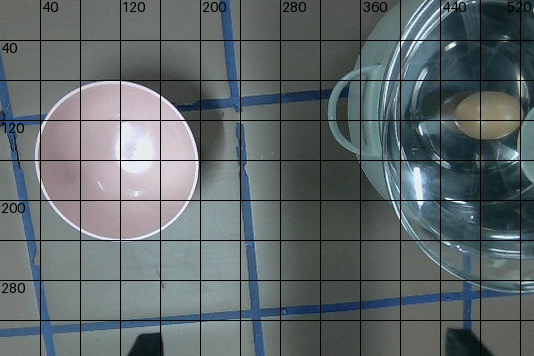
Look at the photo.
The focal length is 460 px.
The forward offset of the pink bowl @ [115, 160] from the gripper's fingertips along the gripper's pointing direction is 12.9 inches.
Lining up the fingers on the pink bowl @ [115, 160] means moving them 6.7 inches left and 1.5 inches up.
